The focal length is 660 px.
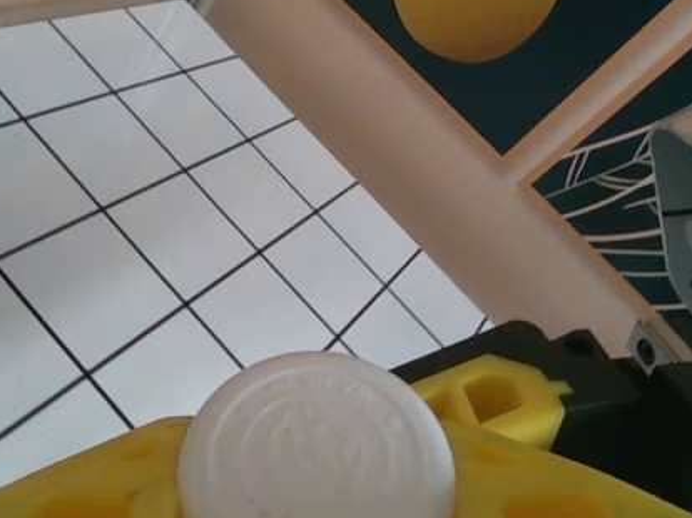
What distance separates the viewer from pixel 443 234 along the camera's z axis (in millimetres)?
781

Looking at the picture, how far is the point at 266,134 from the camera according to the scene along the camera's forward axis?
681 millimetres

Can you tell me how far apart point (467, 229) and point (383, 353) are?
0.755 feet

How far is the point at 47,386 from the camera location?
40.1 cm

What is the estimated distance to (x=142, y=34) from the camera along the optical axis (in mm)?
654

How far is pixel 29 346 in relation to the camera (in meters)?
0.408

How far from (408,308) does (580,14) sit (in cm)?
32.2

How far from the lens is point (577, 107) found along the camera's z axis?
0.662 meters

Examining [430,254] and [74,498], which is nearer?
[74,498]

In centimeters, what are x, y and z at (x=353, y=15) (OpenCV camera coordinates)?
(0.8, -27.1, 72.4)

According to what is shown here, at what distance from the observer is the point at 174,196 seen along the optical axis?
55.5cm

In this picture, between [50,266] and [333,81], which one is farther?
[333,81]

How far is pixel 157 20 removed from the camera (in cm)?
68.3

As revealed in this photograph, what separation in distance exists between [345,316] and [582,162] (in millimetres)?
294

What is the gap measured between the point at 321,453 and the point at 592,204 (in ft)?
2.209

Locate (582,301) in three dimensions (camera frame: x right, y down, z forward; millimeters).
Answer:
(254, 45, 740)

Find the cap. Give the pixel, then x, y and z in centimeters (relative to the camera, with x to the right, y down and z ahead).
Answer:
(316, 467), at (-0.3, 2.3, 7.4)

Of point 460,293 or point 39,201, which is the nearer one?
point 39,201
